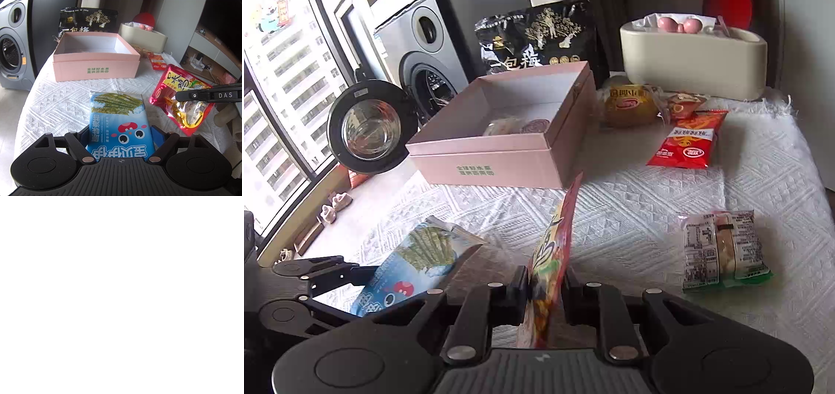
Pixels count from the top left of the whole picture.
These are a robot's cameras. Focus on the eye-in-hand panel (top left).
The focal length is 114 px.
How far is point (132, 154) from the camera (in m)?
0.113
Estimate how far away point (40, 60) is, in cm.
62.7
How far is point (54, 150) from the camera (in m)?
0.062
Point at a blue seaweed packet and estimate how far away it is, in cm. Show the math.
Location: (119, 125)
Endpoints: (89, 125), (149, 125)
Size in the image = 149 − 89 = 60 px
Actual size ≈ 7.5 cm
Distance = focal length × actual size ÷ size in the image = 114 × 7.5 ÷ 60 = 14.2 cm
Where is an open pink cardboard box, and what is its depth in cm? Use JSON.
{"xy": [97, 63], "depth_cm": 22.8}
